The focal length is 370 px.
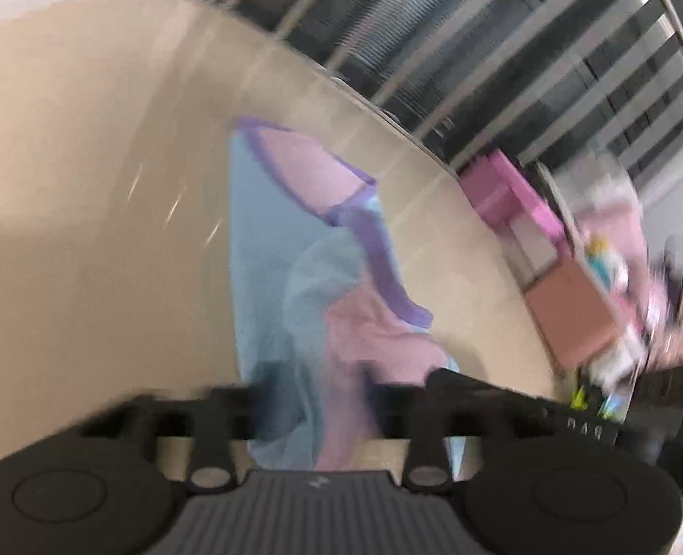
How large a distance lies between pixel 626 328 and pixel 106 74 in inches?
30.92

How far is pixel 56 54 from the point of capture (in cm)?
22.6

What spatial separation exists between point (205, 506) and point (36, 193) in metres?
0.20

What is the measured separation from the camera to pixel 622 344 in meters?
0.50

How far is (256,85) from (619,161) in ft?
3.51

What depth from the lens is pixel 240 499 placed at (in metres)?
0.05

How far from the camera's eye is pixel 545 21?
2.020 feet

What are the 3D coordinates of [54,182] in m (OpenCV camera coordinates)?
(-0.168, -0.057, 0.167)

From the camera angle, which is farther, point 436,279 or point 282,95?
point 282,95

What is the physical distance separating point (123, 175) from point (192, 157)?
71 mm

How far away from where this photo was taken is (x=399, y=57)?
743 millimetres

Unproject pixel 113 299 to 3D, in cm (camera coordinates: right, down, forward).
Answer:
(-11.1, 1.1, 15.9)

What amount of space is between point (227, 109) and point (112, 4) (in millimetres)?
307

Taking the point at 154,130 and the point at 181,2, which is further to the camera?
the point at 181,2

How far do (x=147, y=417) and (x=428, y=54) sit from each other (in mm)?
860

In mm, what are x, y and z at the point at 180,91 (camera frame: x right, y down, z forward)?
(-162, -191, 321)

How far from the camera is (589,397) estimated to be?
44.6 centimetres

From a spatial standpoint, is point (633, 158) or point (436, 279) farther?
point (633, 158)

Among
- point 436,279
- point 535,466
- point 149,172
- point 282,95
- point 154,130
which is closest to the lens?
point 535,466

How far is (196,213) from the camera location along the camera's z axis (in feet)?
0.77

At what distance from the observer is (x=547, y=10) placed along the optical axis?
599mm

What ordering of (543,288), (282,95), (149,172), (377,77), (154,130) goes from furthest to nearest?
1. (377,77)
2. (543,288)
3. (282,95)
4. (154,130)
5. (149,172)

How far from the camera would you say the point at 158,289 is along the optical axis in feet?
0.59
